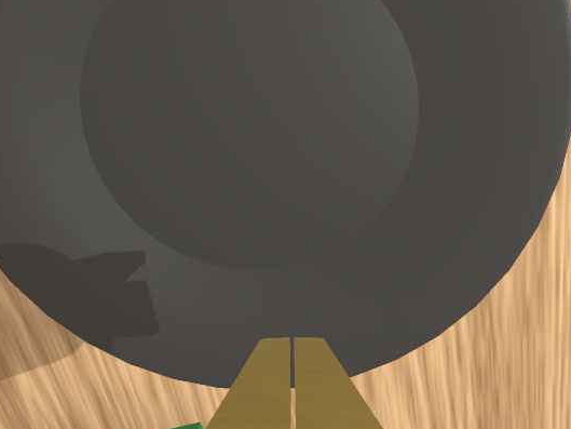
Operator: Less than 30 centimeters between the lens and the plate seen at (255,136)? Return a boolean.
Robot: True
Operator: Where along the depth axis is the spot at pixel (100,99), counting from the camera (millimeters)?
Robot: 191 millimeters.
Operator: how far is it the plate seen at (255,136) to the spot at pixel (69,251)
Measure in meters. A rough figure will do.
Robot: 0.09 meters.
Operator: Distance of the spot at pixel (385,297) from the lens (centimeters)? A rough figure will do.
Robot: 21 centimeters.
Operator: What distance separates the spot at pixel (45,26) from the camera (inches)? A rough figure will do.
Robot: 7 inches.
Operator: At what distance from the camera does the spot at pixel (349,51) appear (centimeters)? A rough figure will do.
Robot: 18 centimeters.
